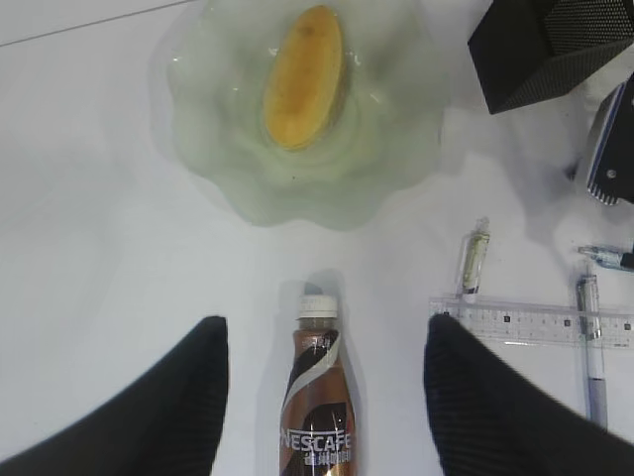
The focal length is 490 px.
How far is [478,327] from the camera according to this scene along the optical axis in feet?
1.335

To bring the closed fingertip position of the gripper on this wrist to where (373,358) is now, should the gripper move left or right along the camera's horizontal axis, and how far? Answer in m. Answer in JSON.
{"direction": "right", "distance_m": 0.044}

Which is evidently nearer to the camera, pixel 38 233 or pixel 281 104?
pixel 281 104

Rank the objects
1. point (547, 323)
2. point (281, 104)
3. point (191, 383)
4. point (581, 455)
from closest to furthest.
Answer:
1. point (581, 455)
2. point (191, 383)
3. point (281, 104)
4. point (547, 323)

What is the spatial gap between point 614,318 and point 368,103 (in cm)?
27.7

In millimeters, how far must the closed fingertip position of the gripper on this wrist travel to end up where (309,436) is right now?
253

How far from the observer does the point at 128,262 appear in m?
0.415

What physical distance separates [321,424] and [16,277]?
280 millimetres

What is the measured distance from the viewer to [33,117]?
43.2 centimetres

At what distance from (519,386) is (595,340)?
382 millimetres

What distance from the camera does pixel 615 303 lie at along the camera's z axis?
0.417m

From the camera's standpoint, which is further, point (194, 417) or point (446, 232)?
point (446, 232)

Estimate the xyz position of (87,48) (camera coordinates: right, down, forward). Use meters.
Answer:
(-0.207, -0.156, 0.442)

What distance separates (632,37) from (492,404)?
0.354 m

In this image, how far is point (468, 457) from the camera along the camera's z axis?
3.58 inches

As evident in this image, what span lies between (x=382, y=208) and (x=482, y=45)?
16.3 cm

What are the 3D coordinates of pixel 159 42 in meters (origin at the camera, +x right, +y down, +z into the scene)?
(-0.143, -0.162, 0.444)

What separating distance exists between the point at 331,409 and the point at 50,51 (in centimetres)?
39.1

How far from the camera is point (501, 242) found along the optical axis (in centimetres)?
42.4

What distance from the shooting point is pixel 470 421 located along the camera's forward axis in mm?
89

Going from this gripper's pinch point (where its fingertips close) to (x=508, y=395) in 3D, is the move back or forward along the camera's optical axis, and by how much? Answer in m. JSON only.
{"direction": "back", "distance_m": 0.038}

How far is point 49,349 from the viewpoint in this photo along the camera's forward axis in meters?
0.403

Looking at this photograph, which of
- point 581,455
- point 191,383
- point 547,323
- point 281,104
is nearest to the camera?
point 581,455

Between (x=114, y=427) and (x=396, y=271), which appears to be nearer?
(x=114, y=427)

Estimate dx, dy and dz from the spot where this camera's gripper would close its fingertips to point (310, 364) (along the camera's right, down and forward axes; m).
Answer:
(-0.008, 0.075, 0.243)

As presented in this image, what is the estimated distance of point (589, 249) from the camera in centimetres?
42.3

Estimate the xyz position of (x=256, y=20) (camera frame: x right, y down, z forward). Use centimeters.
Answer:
(-5.2, -16.8, 41.0)
